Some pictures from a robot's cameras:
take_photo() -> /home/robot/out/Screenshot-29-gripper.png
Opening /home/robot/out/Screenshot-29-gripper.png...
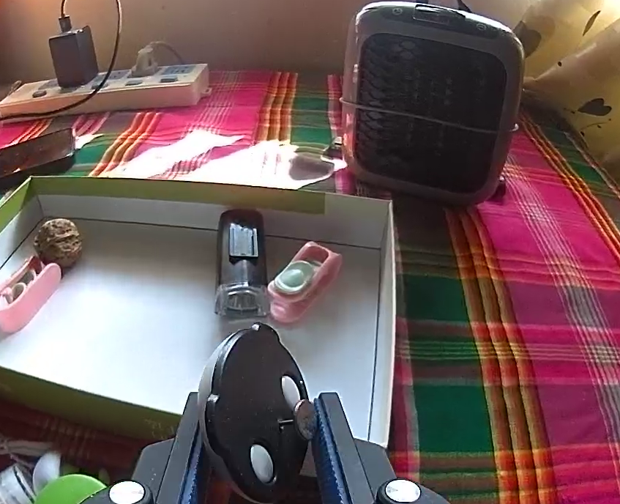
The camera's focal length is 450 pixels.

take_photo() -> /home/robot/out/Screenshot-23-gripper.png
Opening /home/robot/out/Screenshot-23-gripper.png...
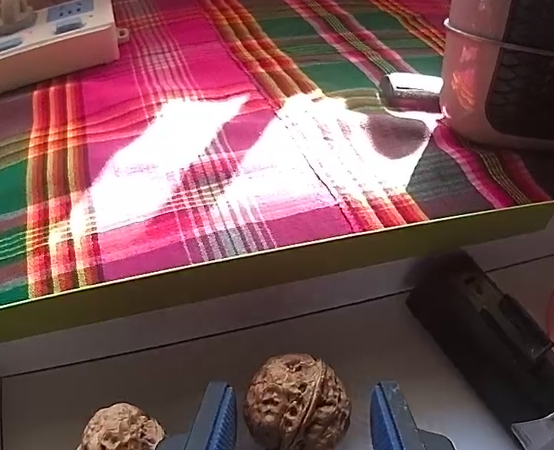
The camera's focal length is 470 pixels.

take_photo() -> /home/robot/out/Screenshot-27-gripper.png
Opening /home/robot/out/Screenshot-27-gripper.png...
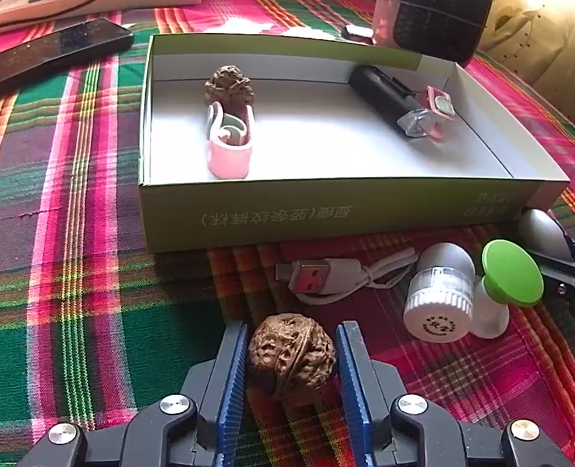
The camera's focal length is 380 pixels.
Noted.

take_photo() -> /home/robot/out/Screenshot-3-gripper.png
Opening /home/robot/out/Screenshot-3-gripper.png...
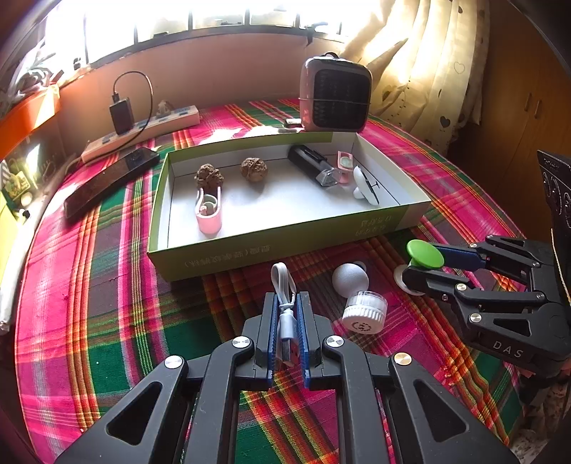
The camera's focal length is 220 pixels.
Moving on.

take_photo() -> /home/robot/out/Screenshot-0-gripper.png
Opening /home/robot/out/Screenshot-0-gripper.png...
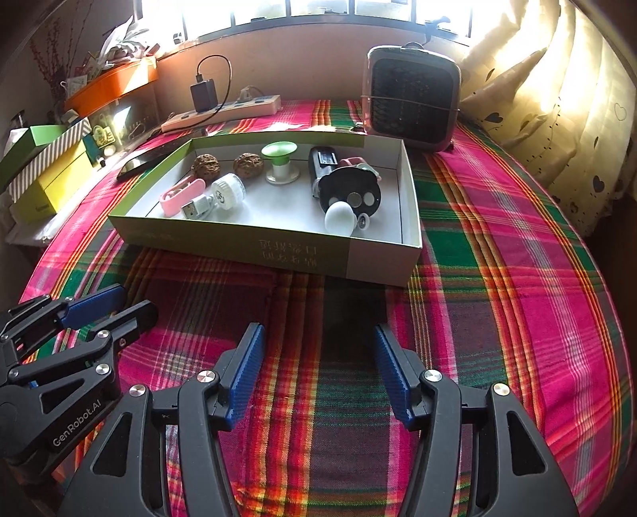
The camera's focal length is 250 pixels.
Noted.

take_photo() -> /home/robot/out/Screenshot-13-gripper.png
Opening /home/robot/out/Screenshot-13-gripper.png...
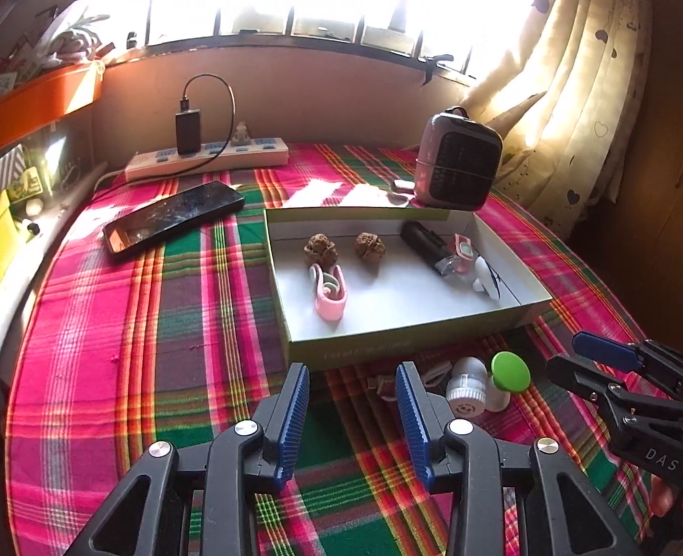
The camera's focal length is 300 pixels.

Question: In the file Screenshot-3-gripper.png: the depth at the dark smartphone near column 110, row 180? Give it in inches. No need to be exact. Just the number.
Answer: 8

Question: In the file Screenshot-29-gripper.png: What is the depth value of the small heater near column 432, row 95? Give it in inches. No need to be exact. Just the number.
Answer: 10

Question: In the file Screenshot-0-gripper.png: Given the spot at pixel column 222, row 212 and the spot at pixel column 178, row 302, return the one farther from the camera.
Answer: spot at pixel column 222, row 212

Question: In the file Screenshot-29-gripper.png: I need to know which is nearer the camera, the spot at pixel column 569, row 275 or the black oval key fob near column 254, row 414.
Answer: black oval key fob near column 254, row 414

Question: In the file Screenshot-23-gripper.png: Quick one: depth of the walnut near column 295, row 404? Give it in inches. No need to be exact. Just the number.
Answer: 4

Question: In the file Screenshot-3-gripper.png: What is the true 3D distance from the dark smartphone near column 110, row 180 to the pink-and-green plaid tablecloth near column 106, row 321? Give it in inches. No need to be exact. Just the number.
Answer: 8

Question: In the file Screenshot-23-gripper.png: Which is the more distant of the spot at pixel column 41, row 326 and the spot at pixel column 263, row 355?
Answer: spot at pixel column 263, row 355

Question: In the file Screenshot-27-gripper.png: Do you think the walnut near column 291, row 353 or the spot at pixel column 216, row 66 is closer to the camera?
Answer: walnut near column 291, row 353

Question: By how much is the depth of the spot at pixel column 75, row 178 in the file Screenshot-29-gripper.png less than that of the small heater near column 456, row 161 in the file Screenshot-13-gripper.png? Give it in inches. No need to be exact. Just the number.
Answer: 3

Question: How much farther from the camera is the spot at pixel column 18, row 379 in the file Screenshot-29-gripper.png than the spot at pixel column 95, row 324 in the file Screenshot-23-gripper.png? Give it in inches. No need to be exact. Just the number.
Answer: 1

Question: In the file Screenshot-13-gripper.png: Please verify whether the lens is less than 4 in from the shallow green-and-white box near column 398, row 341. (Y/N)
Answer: N

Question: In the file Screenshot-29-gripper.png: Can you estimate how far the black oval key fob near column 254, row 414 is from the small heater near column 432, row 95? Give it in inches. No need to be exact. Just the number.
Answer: 9

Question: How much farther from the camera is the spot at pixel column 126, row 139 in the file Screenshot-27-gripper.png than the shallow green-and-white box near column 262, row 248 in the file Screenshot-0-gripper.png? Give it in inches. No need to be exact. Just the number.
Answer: 2

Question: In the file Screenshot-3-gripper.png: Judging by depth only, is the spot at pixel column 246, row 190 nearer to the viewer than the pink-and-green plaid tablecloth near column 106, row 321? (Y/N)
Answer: N

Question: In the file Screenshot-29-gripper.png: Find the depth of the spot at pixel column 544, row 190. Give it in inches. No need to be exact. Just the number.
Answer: 14

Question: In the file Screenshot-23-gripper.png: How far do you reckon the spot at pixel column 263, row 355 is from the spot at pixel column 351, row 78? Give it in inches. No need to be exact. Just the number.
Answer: 7

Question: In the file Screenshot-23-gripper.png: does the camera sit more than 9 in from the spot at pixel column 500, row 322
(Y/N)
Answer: N

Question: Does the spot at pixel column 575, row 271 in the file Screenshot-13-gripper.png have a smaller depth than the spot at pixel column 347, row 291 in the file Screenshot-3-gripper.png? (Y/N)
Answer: N

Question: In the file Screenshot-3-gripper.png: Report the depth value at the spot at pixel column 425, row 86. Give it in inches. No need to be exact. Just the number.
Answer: 19

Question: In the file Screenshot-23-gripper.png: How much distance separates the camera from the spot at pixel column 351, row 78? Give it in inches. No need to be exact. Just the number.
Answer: 11

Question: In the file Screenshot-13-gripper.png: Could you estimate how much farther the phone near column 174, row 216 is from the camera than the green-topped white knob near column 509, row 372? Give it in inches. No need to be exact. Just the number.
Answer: 4

